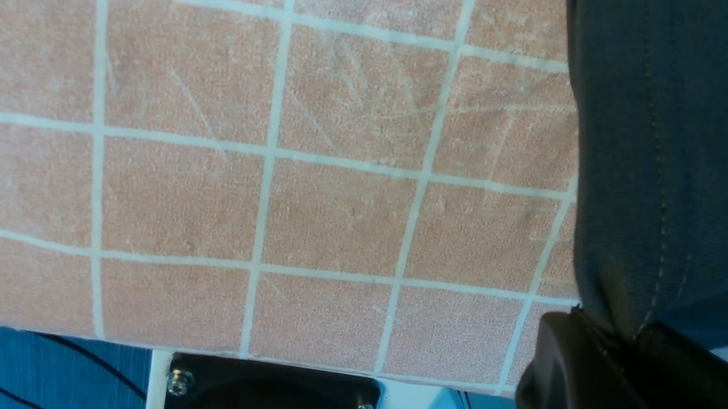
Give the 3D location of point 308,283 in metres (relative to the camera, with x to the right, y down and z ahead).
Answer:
(-0.019, 0.027, 0.204)

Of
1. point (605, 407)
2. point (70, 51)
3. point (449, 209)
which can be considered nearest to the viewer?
point (605, 407)

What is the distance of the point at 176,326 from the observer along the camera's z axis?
8.16 inches

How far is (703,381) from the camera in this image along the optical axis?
8.8cm

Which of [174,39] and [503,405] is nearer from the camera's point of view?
[174,39]

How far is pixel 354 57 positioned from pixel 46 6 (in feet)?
0.273

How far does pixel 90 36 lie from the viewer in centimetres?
16.4

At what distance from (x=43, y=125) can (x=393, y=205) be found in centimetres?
10.7

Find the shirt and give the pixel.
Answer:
[666,132]

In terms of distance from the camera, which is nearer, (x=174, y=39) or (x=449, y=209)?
(x=174, y=39)

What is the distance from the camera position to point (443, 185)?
0.627ft

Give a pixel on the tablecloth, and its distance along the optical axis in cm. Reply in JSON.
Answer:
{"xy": [272, 165], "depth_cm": 18.4}

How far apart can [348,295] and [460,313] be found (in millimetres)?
42

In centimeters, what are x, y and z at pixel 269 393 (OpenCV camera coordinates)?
(-3.6, 7.3, 22.9)

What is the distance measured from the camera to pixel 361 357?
8.62 inches

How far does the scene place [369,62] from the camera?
0.172 m

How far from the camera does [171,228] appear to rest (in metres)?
0.191

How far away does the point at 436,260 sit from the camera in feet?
0.668

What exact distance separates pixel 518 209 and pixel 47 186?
5.85 inches
